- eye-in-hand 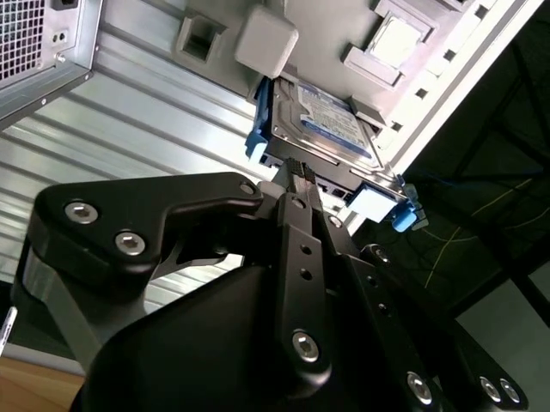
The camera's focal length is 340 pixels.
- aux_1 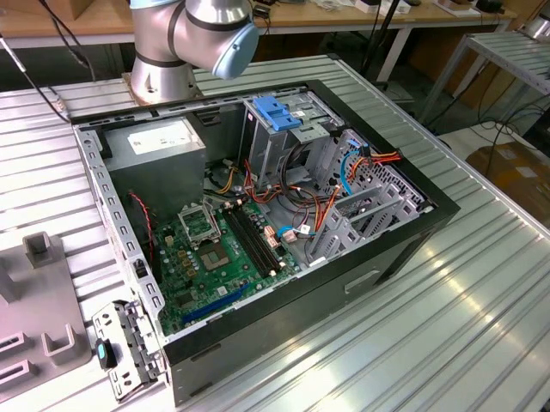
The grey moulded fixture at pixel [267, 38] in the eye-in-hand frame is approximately 28 millimetres in width.
